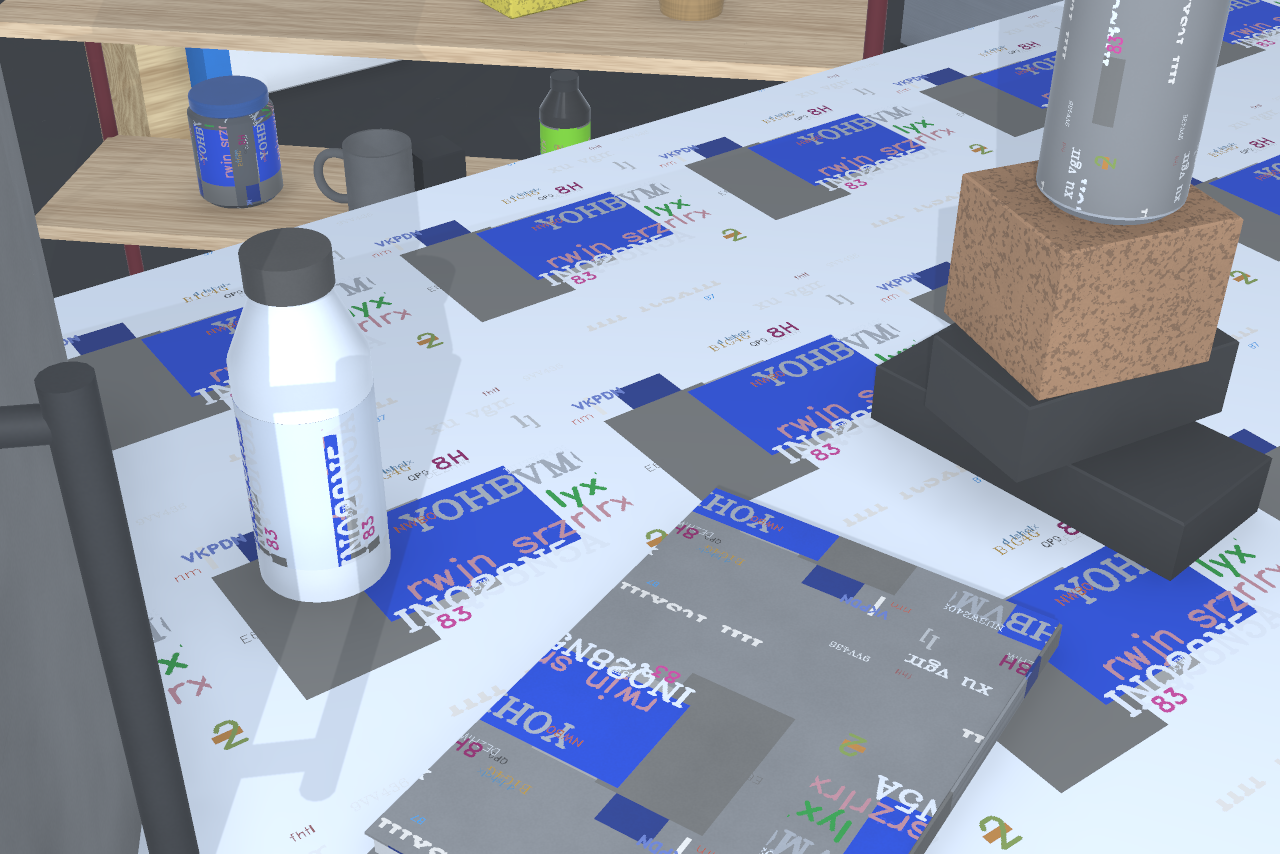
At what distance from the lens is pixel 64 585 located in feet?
1.374

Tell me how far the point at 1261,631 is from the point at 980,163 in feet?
1.248

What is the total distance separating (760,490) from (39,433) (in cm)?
37.7

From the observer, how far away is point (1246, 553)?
613 millimetres

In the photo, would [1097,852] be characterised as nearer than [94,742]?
No

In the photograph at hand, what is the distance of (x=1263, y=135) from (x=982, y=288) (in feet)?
1.326

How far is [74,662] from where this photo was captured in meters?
0.423

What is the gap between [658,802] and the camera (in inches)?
19.47

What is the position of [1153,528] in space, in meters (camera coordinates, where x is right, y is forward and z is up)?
(0.188, 0.594, -0.037)

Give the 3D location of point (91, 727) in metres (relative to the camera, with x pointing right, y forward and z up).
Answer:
(-0.148, 0.437, -0.081)

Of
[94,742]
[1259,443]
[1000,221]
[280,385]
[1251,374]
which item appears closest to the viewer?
[94,742]

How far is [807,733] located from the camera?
1.702 ft

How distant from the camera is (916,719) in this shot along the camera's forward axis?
524 millimetres

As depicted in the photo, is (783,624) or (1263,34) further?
(1263,34)

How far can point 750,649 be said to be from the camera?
0.551 m

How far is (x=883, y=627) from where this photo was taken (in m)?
0.561

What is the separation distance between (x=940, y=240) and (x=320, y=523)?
15.09 inches

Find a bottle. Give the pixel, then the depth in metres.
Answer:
(307, 422), 0.541 metres
